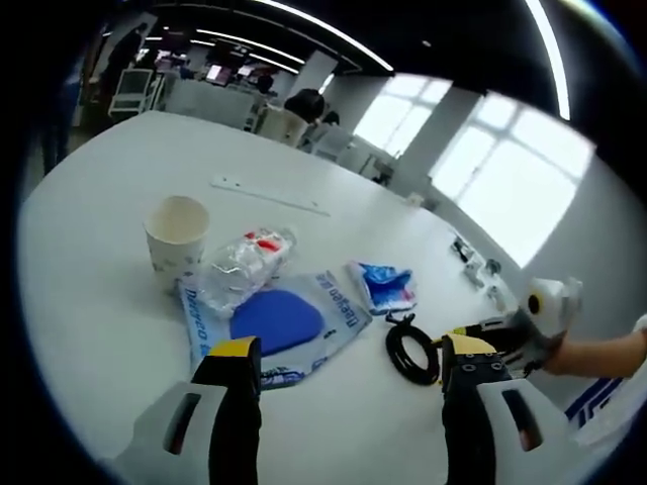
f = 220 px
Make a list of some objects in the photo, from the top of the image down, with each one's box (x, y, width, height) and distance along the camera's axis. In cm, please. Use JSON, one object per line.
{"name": "white office chair", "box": [258, 106, 50, 42], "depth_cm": 218.6}
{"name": "white office chair", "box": [307, 124, 46, 39], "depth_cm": 273.6}
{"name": "white paper cup", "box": [144, 196, 65, 98], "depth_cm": 14.7}
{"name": "clear plastic bottle", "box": [198, 227, 98, 91], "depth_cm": 18.0}
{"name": "blue white snack wrapper", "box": [346, 262, 71, 53], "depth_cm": 36.8}
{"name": "blue white snack wrapper", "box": [179, 272, 193, 117], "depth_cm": 26.4}
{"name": "black coiled cable", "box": [385, 313, 55, 73], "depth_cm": 24.9}

